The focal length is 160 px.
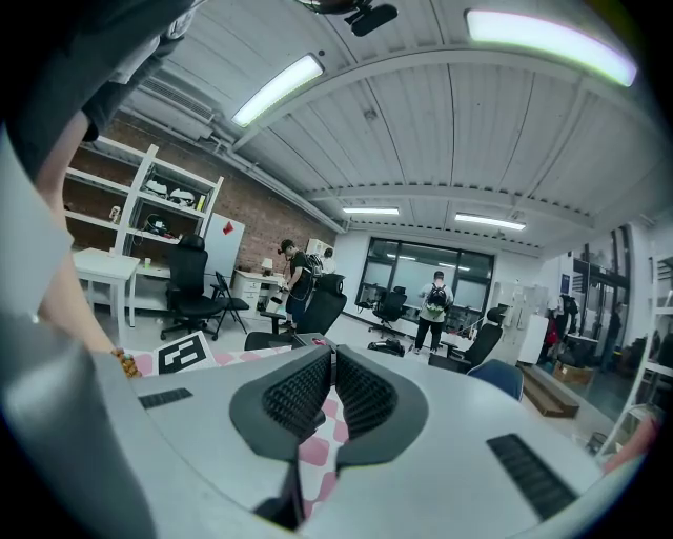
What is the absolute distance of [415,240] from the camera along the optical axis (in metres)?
4.246

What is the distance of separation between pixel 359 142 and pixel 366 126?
307mm

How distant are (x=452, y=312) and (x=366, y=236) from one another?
3287mm

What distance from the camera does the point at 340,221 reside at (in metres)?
5.101

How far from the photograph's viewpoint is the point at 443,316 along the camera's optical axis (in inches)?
103.07

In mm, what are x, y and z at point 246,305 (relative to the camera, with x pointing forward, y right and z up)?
(2005, -1225, -505)

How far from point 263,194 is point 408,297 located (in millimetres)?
4444

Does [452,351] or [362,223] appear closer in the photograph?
[452,351]

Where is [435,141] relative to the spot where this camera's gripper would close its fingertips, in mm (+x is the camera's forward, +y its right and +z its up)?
(1300, 1209, 1580)

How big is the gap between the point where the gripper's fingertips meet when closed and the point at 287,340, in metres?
1.356

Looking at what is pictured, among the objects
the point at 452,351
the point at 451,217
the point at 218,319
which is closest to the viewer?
the point at 452,351

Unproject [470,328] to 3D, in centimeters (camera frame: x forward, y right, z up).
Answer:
(320.6, 346.4, -152.8)

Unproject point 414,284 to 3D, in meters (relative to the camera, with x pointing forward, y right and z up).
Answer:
(4.175, 2.231, -0.434)

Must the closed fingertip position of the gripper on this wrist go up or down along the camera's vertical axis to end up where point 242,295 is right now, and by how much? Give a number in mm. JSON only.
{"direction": "down", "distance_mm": 394}

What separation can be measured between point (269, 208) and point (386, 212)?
2465 mm

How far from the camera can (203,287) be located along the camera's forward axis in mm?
1712

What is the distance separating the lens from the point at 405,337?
376.2 cm

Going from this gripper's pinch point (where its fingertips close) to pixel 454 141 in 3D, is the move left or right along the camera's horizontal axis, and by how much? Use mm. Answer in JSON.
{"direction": "right", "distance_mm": 1396}

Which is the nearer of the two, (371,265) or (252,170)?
(252,170)

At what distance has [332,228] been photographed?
5.054 metres

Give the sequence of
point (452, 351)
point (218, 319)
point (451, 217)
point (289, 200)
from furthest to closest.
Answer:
1. point (289, 200)
2. point (451, 217)
3. point (218, 319)
4. point (452, 351)

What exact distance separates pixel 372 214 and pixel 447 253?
7.678ft

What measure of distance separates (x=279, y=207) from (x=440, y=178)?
3.235 m

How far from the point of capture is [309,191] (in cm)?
365.8

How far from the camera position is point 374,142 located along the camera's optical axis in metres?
1.763

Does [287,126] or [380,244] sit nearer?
[287,126]

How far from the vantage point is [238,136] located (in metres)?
1.851
